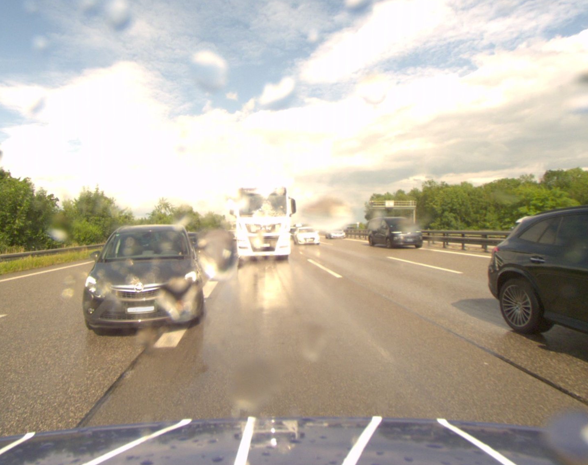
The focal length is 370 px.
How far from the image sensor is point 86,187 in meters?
33.0

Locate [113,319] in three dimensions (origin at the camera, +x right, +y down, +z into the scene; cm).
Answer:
(-235, 112, 454)

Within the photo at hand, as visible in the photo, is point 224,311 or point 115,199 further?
point 115,199

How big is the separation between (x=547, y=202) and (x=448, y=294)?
61.9m

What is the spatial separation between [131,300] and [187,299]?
2.62ft

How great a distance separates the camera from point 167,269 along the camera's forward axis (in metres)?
5.64

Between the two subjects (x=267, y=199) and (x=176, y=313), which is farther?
(x=267, y=199)

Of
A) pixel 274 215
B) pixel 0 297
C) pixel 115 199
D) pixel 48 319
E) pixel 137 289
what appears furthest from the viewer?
pixel 115 199

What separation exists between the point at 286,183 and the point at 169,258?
12821 mm

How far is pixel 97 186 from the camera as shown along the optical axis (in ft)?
108

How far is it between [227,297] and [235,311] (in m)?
1.34

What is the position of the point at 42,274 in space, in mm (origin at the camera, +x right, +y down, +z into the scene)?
(-10325, 1735, 14049)

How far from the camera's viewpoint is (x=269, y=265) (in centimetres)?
1604

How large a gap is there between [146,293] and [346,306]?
4.22m

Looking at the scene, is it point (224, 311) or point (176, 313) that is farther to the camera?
point (224, 311)

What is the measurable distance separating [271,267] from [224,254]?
6541 millimetres

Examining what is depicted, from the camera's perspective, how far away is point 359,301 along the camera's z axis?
8.16 metres

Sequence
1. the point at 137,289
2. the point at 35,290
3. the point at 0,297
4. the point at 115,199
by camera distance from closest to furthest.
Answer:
the point at 137,289 → the point at 0,297 → the point at 35,290 → the point at 115,199

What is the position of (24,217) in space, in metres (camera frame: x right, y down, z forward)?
(-16.33, -0.90, 20.57)

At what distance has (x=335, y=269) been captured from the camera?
1418cm

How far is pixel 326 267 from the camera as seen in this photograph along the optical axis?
14801mm

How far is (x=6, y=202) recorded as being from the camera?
19070 mm

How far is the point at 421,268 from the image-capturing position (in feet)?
44.1
